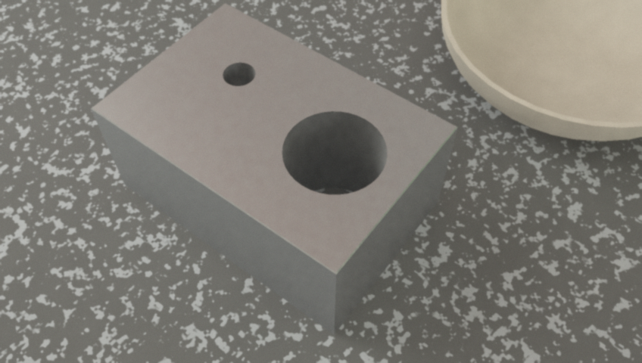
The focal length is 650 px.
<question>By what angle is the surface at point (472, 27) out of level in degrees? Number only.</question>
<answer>40</answer>
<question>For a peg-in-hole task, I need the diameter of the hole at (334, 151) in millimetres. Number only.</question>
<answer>46</answer>
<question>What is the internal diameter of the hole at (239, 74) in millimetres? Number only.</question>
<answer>16</answer>
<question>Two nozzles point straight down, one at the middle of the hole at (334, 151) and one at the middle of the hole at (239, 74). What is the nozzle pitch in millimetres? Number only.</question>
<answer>64</answer>
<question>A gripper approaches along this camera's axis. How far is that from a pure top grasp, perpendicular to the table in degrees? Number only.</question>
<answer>35</answer>
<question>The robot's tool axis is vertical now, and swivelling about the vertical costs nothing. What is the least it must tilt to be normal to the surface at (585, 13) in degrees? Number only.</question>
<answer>30</answer>
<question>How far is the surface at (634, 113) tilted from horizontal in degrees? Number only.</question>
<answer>30</answer>
